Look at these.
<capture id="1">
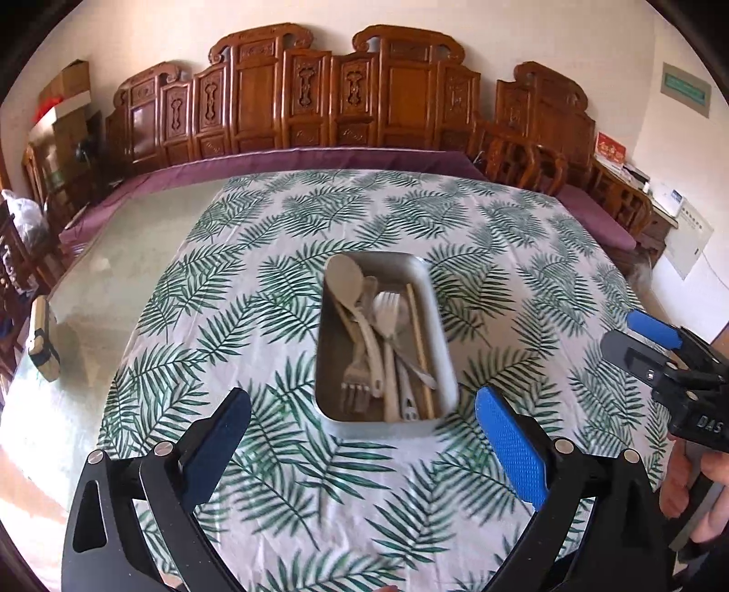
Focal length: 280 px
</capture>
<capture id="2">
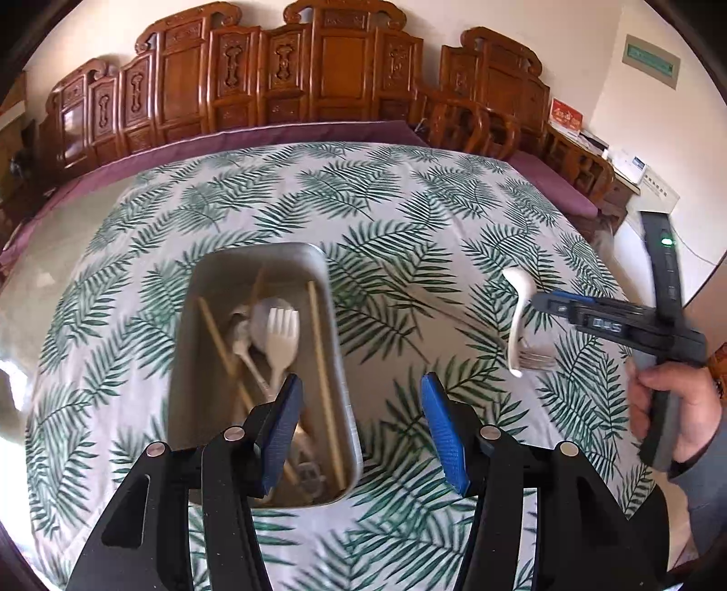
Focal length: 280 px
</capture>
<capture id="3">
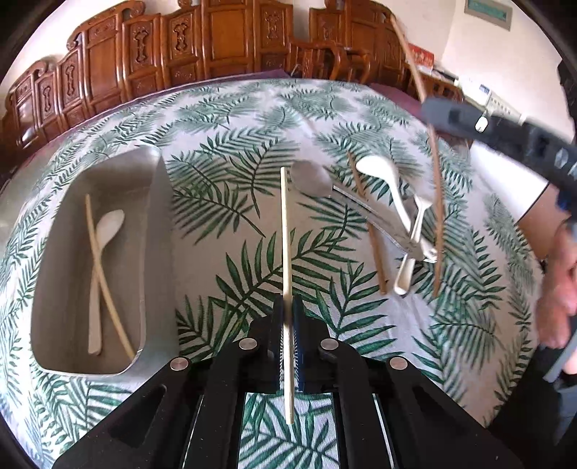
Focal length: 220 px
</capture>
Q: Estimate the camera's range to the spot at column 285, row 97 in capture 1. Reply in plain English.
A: Around 37.9 inches.
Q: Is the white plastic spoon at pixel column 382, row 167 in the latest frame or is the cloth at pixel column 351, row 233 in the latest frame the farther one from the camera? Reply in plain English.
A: Farther: the white plastic spoon
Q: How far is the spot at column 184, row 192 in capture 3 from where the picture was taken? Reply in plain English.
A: I'd say 8.4 inches.
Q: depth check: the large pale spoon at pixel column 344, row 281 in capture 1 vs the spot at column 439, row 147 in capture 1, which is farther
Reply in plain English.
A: That's the spot at column 439, row 147 in capture 1.
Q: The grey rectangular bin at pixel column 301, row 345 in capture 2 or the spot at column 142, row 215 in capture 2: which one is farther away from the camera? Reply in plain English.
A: The spot at column 142, row 215 in capture 2 lies farther out.
